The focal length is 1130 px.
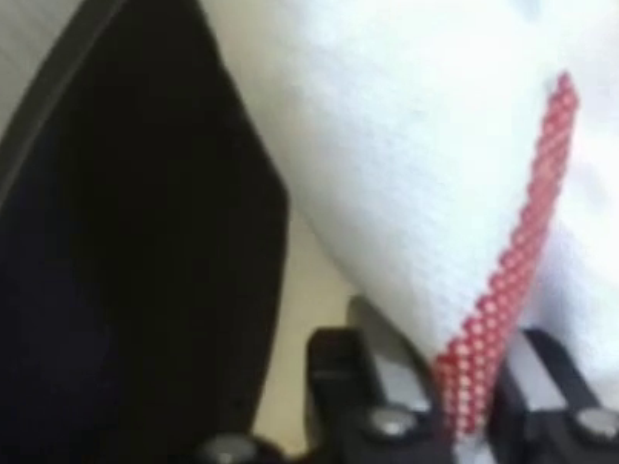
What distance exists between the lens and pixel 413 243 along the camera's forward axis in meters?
0.143

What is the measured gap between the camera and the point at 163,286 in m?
0.209

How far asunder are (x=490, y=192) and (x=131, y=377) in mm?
93

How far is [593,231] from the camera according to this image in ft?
0.518

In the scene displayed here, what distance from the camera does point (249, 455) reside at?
0.390ft

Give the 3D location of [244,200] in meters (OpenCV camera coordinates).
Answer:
(-0.012, -0.006, 0.209)

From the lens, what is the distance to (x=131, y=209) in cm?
20.3

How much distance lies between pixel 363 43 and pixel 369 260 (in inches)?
1.08

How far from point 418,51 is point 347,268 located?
0.030m

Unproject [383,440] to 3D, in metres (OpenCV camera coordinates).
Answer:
(0.008, 0.023, 0.126)

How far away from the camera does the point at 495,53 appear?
145mm

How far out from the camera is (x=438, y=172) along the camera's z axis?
0.143 m

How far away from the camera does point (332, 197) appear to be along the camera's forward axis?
0.479 feet

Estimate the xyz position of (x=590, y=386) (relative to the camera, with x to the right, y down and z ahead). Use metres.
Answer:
(0.038, 0.021, 0.156)

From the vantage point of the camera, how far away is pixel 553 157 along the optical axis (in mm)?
148
